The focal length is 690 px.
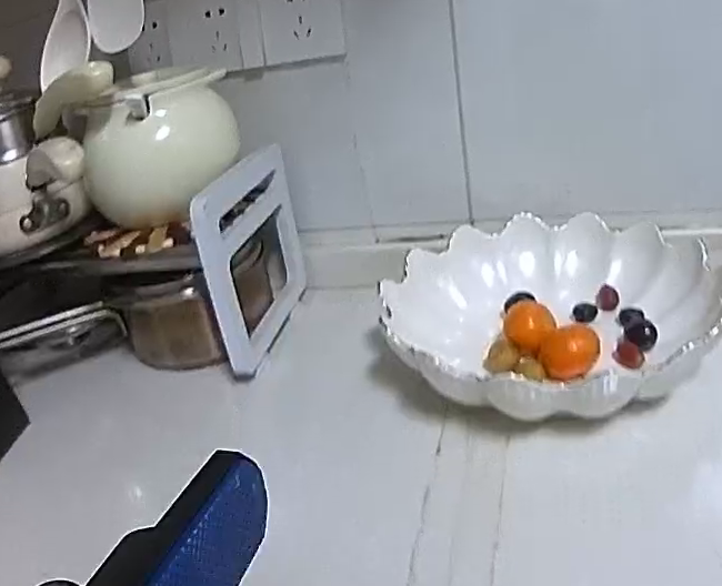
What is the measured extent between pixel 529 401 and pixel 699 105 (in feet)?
1.167

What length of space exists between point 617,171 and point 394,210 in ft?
0.760

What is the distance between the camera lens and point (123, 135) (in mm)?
565

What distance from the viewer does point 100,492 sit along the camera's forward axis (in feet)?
1.628

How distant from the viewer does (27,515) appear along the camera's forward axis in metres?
0.481

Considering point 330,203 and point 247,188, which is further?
point 330,203

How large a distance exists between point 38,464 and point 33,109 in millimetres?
334

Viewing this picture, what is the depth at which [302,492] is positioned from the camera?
1.516 feet

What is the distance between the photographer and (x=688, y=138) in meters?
0.590

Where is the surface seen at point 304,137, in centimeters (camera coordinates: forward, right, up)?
(69.7, -6.2, 15.9)

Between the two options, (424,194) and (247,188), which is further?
(424,194)

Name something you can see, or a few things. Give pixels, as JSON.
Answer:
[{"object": "bowl", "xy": [441, 362]}]

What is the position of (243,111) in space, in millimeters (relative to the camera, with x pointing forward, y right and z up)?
(702, -130, 187)

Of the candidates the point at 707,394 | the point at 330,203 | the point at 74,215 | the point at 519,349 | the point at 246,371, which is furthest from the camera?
the point at 330,203

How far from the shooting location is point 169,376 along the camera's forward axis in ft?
2.098

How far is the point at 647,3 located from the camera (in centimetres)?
54.4

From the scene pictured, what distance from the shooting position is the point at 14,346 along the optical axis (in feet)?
2.056

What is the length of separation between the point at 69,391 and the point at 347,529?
1.209ft
